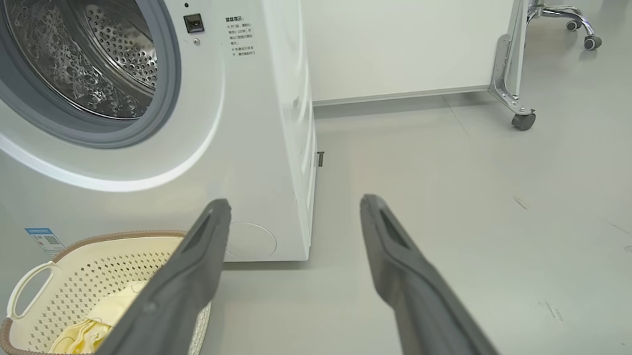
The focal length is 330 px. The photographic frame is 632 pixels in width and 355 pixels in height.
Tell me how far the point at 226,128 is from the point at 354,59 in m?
0.674

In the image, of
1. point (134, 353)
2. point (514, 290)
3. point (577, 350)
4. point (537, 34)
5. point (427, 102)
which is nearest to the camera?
point (134, 353)

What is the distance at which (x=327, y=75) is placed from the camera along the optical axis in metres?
1.045

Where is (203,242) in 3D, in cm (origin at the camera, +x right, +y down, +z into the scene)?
(-3.0, 1.7, 8.8)

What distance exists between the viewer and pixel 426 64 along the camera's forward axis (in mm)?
1021

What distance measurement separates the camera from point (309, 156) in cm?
73.3

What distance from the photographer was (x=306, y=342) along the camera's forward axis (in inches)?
20.91

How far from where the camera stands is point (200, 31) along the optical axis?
395 mm

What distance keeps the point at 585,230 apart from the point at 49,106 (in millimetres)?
971

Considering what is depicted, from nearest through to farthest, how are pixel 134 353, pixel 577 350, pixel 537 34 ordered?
pixel 134 353 → pixel 577 350 → pixel 537 34

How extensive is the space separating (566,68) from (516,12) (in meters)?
0.489

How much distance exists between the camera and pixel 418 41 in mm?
981

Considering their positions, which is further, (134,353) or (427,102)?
(427,102)

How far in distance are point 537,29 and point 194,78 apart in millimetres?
1860

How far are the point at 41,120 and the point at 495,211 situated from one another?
850 mm

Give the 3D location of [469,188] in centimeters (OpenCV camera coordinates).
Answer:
(34.8, 2.5, 78.3)

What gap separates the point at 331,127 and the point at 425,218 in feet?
1.585

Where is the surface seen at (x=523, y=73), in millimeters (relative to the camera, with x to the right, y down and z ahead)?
(770, -387, 1256)

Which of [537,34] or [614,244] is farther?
[537,34]

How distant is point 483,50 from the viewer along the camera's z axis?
0.997 m

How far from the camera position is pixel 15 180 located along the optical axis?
0.545m

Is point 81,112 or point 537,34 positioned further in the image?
point 537,34

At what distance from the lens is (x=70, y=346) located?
0.479m
